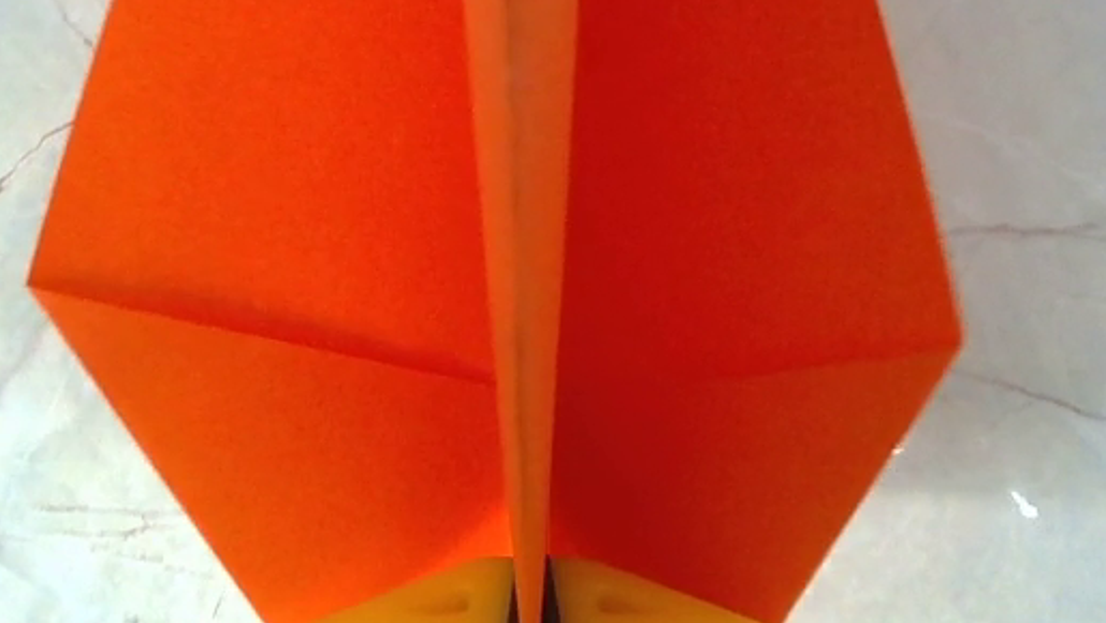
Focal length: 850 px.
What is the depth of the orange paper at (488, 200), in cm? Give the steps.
Actual size ≈ 9.6 cm
Edges: (54, 200), (926, 200)
Size in pixels = 926 - 54 = 872 px
Depth = focal length * actual size / size in pixels = 850 * 9.6 / 872 = 9.4 cm
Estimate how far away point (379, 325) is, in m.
0.094
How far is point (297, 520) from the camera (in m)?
0.102
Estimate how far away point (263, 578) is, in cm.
10.6
